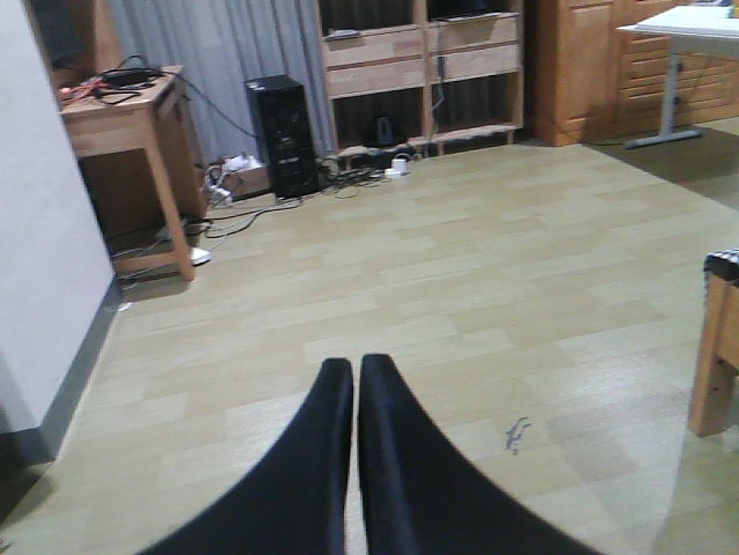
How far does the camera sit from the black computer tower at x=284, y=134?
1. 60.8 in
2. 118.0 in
2
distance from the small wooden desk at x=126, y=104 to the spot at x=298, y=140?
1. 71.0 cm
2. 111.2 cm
2
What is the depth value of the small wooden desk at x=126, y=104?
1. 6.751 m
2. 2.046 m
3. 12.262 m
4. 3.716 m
2
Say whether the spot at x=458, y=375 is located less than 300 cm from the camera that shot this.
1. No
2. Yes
2
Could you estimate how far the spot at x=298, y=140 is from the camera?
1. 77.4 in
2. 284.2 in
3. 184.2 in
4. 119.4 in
4
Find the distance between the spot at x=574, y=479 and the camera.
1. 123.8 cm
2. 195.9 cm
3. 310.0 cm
1
